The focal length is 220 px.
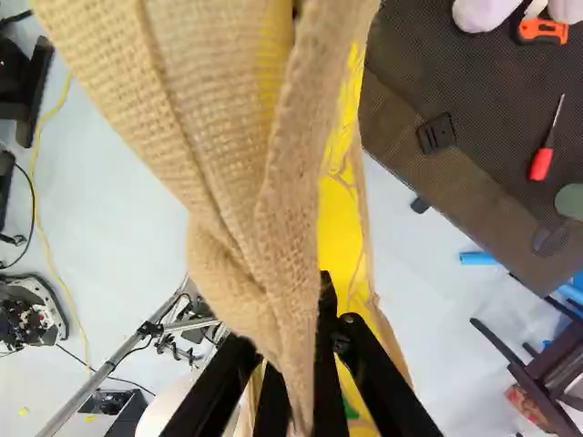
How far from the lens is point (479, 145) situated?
0.44 metres

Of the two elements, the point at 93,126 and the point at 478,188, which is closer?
the point at 478,188

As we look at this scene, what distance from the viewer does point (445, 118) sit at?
42.1 centimetres

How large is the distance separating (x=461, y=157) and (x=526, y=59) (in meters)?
0.20

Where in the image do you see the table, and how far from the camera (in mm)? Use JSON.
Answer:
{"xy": [402, 137], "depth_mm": 447}

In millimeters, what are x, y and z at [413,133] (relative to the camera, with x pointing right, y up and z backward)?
(234, 193, -443)

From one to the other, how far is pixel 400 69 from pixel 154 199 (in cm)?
127.7

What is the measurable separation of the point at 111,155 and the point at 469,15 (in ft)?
4.94

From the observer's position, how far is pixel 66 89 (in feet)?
3.46

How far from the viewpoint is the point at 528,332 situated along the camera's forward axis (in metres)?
1.28

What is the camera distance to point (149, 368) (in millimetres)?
1637

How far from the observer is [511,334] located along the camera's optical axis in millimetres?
1297

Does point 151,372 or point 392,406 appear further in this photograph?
point 151,372

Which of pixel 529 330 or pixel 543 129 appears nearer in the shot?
pixel 543 129

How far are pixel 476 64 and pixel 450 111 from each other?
8.9 cm

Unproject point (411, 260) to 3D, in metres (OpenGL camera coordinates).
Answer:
(0.616, -0.181, -1.191)

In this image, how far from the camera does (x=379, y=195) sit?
42.74 inches

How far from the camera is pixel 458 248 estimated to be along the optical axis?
1144 millimetres
